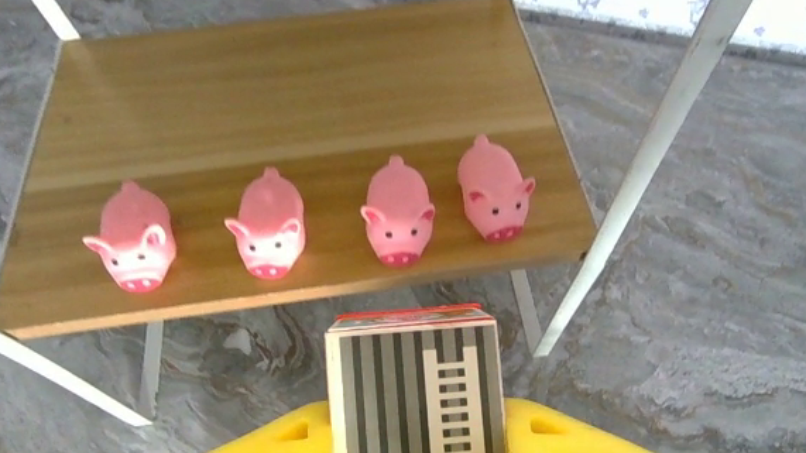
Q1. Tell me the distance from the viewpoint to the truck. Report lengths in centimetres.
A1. 8

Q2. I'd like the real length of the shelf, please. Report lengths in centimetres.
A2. 29

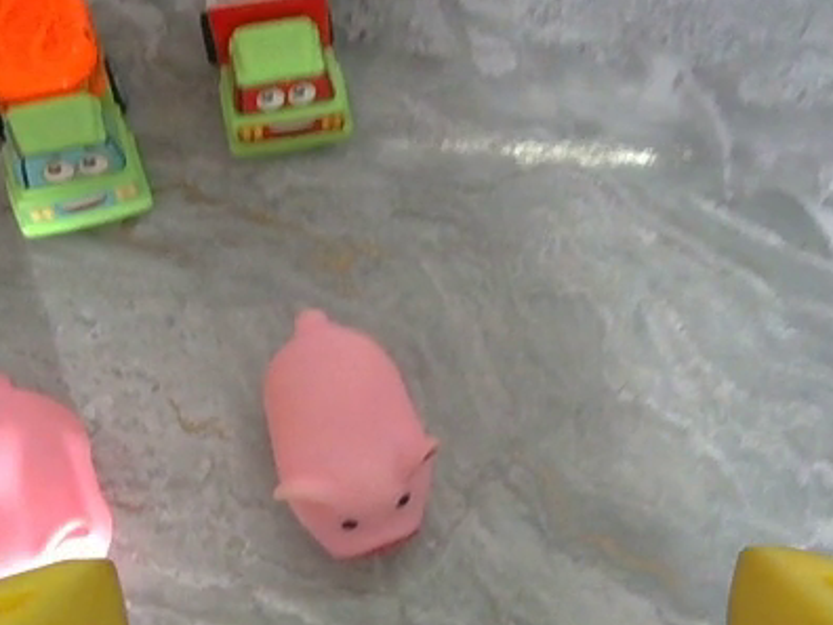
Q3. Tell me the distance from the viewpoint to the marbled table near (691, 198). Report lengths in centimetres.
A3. 21

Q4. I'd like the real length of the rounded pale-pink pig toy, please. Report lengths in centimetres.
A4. 5

